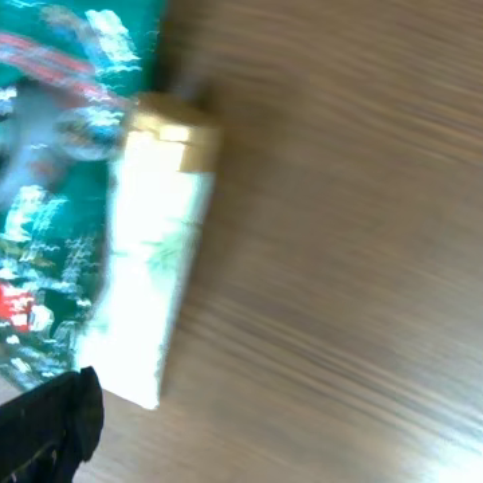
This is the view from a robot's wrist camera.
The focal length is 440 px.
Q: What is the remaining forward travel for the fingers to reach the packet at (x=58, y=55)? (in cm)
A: Roughly 19.4 cm ahead of the tips.
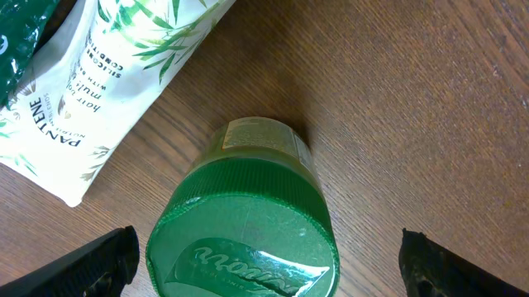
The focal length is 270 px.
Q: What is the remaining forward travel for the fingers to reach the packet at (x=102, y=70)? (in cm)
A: Roughly 3.9 cm ahead of the tips.
